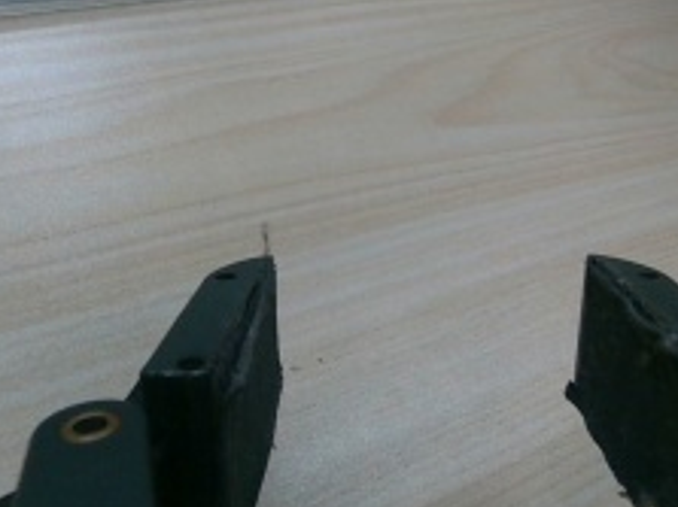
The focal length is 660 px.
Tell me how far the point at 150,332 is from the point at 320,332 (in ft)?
0.111

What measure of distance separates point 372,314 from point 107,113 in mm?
83

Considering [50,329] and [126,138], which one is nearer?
[50,329]

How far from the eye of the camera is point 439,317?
5.72 inches

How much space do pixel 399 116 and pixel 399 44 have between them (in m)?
0.035

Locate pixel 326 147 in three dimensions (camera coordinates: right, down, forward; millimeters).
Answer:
(-3, -28, 172)

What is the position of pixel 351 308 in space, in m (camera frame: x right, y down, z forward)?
(0.003, 0.012, 0.143)

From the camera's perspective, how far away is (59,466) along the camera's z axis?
64mm

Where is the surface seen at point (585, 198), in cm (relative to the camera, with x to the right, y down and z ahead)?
(6.8, -1.5, 17.8)

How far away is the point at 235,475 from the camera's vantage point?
0.249ft

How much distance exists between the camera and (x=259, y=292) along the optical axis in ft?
0.303

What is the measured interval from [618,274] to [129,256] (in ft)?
0.320

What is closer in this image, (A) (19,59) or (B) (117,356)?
(B) (117,356)

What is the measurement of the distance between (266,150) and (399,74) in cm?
5.5

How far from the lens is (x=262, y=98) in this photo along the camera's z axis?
17.9cm

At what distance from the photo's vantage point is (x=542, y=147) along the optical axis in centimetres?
18.9

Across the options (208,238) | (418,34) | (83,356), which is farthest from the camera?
(418,34)

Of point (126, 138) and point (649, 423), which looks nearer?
point (649, 423)

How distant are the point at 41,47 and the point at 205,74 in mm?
42

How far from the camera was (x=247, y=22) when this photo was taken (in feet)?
0.652

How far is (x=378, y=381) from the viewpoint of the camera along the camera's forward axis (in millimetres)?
133

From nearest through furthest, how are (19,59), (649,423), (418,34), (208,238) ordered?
1. (649,423)
2. (208,238)
3. (19,59)
4. (418,34)

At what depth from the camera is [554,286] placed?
0.514 ft
